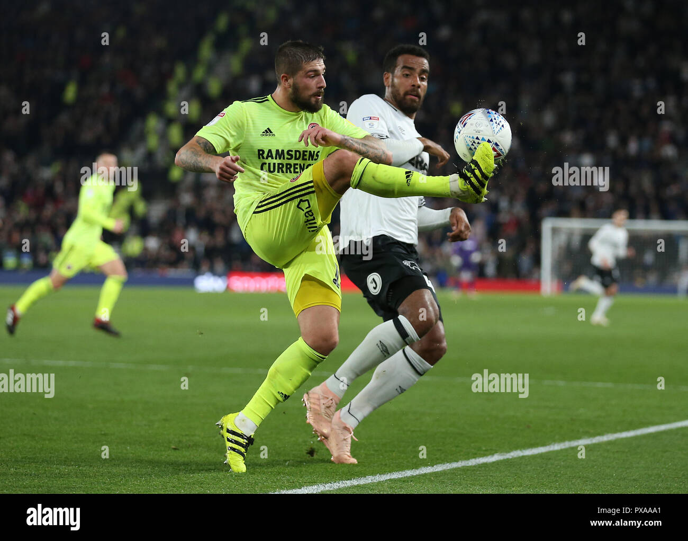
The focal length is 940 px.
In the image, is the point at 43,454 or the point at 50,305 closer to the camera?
the point at 43,454

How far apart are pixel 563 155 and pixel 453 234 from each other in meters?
20.8

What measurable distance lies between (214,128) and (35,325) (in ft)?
34.5

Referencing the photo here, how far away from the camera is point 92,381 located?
341 inches

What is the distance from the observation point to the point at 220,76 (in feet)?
107

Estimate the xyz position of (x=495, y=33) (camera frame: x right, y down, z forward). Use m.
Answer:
(4.80, -7.49, 29.70)

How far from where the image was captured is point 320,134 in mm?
4777

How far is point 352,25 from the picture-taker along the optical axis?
31781 millimetres

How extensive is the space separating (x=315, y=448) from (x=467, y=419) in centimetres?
158

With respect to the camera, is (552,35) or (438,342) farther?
(552,35)

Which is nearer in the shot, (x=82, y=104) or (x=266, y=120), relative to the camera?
(x=266, y=120)

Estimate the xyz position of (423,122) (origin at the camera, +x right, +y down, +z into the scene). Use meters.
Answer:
(2.34, -4.35, 27.52)

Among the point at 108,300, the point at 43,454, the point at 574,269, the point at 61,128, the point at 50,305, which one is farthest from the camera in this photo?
the point at 61,128

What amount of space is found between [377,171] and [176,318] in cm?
1226

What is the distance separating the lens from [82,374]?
918 cm

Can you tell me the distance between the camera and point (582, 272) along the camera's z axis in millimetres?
26453

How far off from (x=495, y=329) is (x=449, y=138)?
1288cm

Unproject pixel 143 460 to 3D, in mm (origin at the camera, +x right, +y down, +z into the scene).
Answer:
(-1098, 1036, 5129)

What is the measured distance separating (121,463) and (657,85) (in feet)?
84.1

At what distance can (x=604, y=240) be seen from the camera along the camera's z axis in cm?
1831

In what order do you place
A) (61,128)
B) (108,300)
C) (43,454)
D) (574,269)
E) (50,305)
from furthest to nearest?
1. (61,128)
2. (574,269)
3. (50,305)
4. (108,300)
5. (43,454)

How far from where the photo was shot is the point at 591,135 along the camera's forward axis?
1061 inches
